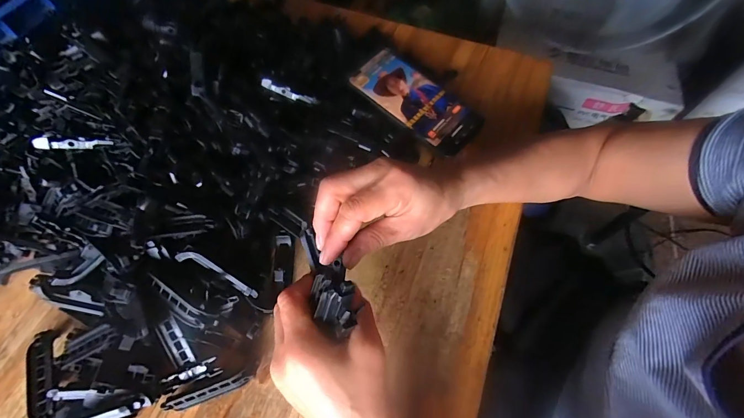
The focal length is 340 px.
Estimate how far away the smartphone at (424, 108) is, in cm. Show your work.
Opposite edges: (363, 65), (470, 140)
True span across the view ≈ 15.8 cm
Span in pixels = sqrt((470 - 363)^2 + (140 - 65)^2) = 131 px
Distance from the camera = focal length * true span / span in pixels = 340 * 15.8 / 131 = 41.0 cm
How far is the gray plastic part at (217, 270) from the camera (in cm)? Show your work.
Opposite edges: (177, 253), (258, 294)
True span across the view ≈ 7.8 cm
Span in pixels = sqrt((258 - 177)^2 + (294 - 253)^2) = 91 px
Distance from the camera = focal length * true span / span in pixels = 340 * 7.8 / 91 = 29.1 cm
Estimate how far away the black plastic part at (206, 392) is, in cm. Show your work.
Opposite edges: (161, 408), (252, 377)
True span across the view ≈ 7.7 cm
Span in pixels = sqrt((252 - 161)^2 + (408 - 377)^2) = 96 px
Distance from the camera = focal length * true span / span in pixels = 340 * 7.7 / 96 = 27.3 cm
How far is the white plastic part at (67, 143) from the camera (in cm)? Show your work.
Opposite edges: (31, 142), (113, 142)
True span across the view ≈ 6.8 cm
Span in pixels = 113 - 31 = 82 px
Distance from the camera = focal length * true span / span in pixels = 340 * 6.8 / 82 = 28.2 cm
